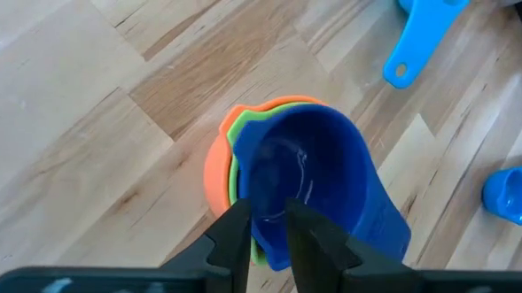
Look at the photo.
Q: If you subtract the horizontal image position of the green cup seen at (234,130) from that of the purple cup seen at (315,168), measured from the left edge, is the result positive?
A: yes
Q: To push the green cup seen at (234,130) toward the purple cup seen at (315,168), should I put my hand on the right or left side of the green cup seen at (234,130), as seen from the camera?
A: left
